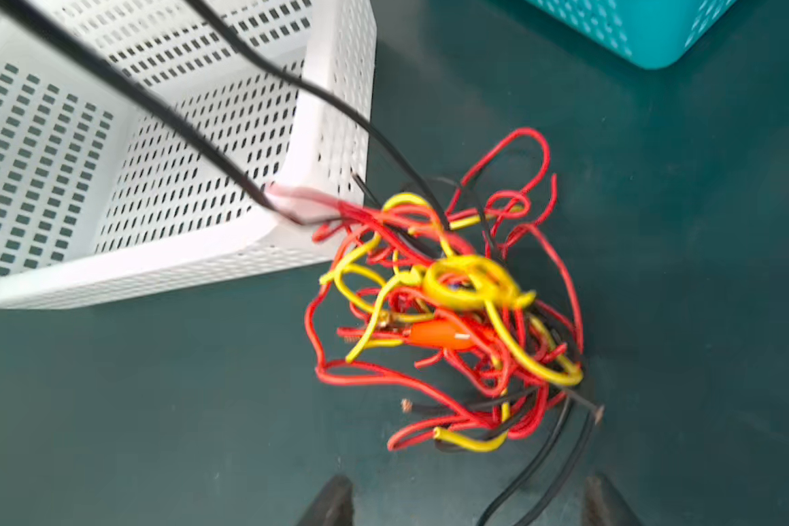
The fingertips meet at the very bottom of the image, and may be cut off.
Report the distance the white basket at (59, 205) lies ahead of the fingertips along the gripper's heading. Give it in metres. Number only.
0.289
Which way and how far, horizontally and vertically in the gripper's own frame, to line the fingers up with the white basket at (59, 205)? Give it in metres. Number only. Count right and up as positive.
(-0.337, -0.057)
